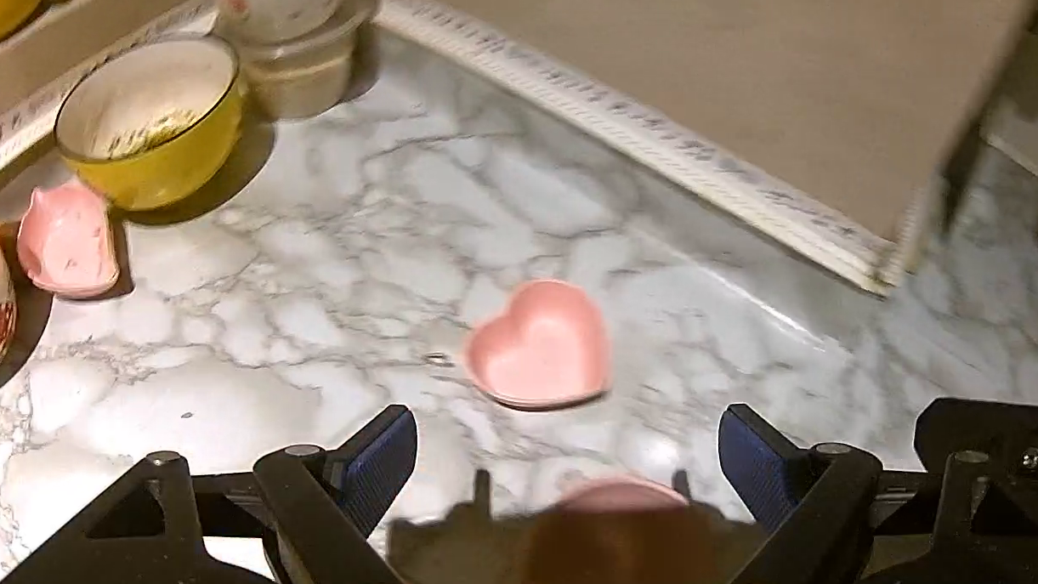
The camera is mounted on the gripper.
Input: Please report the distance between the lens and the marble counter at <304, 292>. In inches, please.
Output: 13.4 inches
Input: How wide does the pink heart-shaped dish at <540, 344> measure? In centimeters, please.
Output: 7.6 centimeters
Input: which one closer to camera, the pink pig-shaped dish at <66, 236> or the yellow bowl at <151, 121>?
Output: The pink pig-shaped dish
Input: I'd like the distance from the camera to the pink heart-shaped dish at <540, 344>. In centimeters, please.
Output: 34.0 centimeters
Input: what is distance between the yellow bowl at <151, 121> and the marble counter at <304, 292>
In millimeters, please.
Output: 198 millimeters
